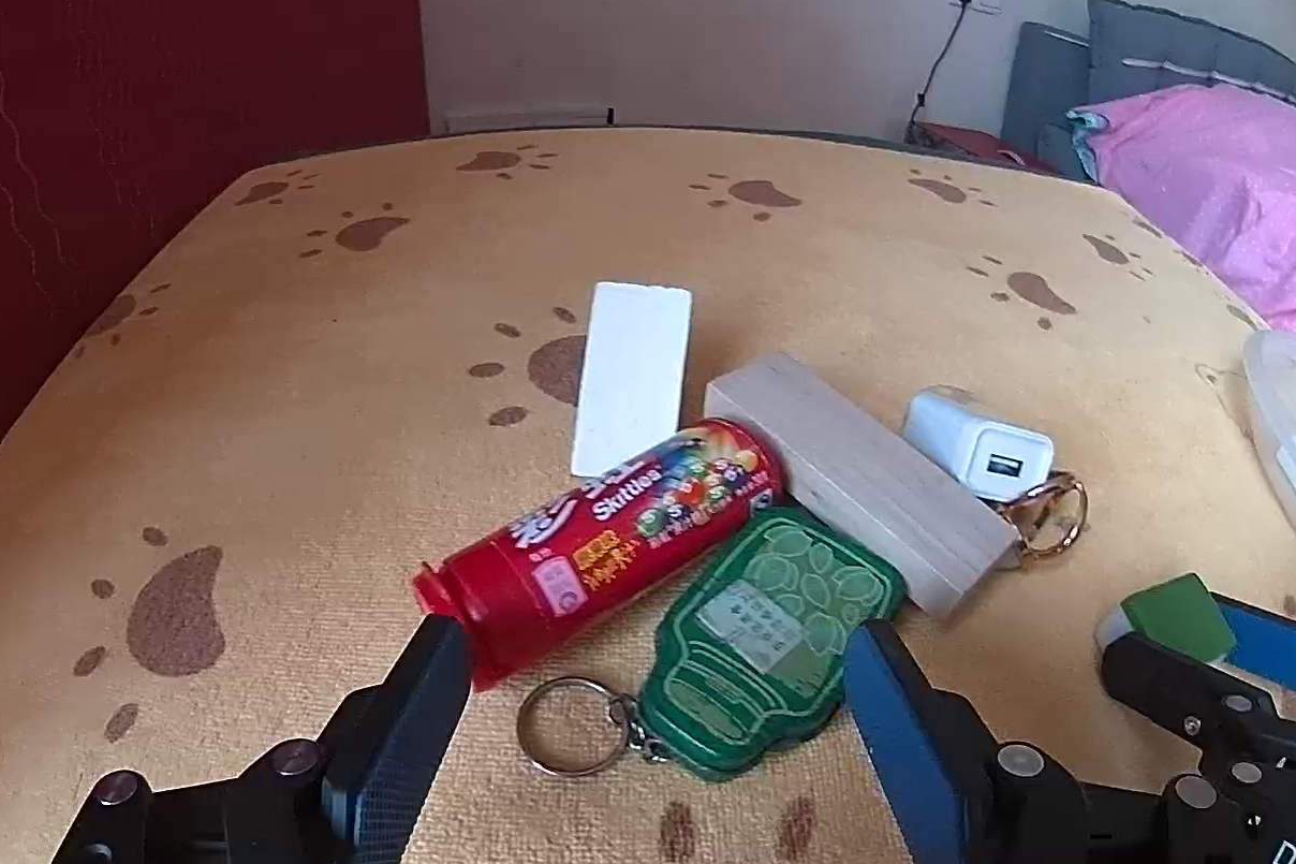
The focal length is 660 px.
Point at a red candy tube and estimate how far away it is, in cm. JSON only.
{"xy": [602, 544], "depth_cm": 13.9}
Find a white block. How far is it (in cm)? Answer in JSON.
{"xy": [638, 325], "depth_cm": 19.2}
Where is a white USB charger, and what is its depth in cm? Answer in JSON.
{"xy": [989, 456], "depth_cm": 16.2}
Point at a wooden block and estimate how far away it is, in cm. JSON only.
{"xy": [853, 471], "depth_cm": 16.0}
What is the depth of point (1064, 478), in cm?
16.4
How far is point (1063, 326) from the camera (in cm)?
27.8
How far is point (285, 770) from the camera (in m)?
0.067
